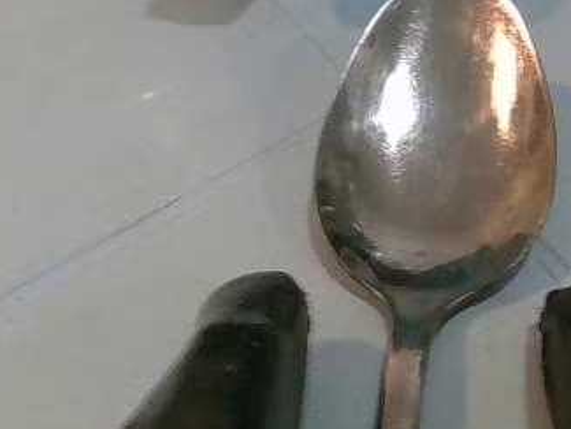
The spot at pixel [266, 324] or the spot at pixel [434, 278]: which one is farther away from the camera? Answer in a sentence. Between the spot at pixel [266, 324] and the spot at pixel [434, 278], the one lying at greater depth is the spot at pixel [434, 278].
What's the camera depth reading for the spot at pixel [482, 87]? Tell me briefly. The spot at pixel [482, 87] sits 12.2 cm from the camera.
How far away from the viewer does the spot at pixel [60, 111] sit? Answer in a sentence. Measured from the camera, the spot at pixel [60, 111] is 17.5 cm away.
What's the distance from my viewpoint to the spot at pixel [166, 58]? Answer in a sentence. The distance between the camera and the spot at pixel [166, 58] comes out to 18.3 cm.
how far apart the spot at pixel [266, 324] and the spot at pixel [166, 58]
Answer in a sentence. The distance of the spot at pixel [266, 324] from the spot at pixel [166, 58] is about 11.0 cm.
